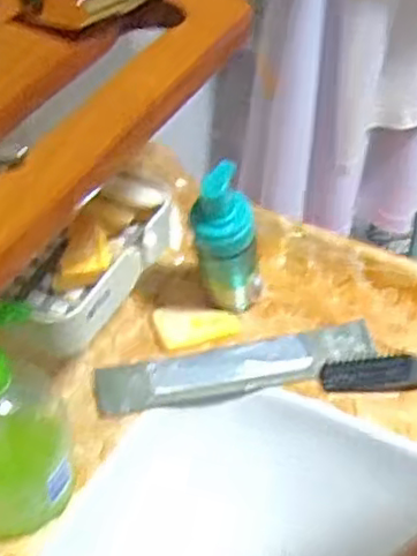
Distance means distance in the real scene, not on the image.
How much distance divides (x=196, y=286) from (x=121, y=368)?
108 mm

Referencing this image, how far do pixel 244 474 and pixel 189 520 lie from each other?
5.4 cm

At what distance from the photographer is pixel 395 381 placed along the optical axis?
571 mm

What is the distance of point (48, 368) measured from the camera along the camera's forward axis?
1.557 feet

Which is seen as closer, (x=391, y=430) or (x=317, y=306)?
(x=391, y=430)

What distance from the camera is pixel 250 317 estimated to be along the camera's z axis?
2.032ft

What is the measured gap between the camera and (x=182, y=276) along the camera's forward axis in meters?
0.64

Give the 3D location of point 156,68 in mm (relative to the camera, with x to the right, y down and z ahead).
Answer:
(-24, -94, 348)

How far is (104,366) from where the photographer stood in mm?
579

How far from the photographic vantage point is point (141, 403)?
555 millimetres

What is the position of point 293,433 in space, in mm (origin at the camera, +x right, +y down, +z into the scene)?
(64, 117, 570)

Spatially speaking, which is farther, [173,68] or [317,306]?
[317,306]

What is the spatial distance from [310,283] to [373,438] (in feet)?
0.46

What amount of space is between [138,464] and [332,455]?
146 millimetres

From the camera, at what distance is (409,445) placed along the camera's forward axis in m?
0.54

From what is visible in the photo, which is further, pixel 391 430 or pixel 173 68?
pixel 391 430

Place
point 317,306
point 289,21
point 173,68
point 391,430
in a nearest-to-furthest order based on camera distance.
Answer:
1. point 173,68
2. point 391,430
3. point 317,306
4. point 289,21

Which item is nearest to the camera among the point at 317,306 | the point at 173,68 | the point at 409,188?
the point at 173,68

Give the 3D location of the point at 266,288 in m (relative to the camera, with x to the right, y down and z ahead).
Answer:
(0.048, 0.010, 0.633)

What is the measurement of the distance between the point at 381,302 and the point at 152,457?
0.22 m

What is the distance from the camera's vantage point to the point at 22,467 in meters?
0.47

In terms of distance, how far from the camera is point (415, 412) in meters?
0.56

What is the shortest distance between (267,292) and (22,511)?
26.9cm
